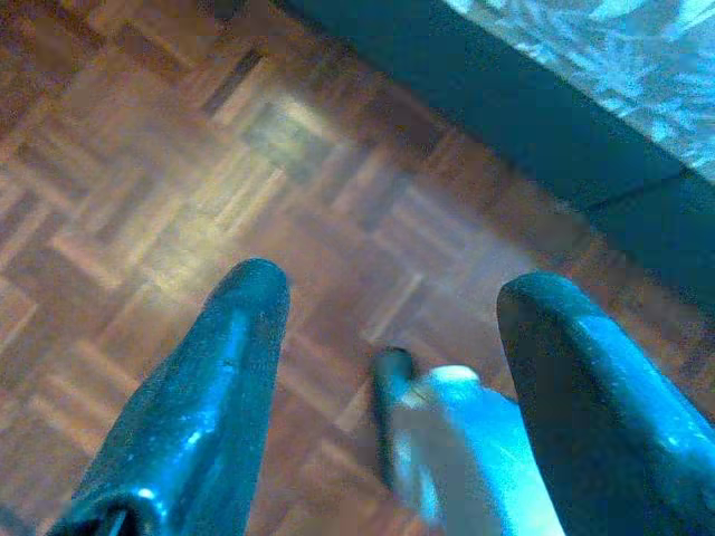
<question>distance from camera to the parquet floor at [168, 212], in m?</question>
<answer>~0.684 metres.</answer>
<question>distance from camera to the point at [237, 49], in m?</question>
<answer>~0.699 metres.</answer>
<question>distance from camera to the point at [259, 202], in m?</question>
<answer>~0.685 metres.</answer>
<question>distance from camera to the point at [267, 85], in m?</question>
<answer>~0.696 metres.</answer>
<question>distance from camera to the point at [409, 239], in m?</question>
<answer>~0.686 metres.</answer>
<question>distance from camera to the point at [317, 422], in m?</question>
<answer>~0.670 metres.</answer>
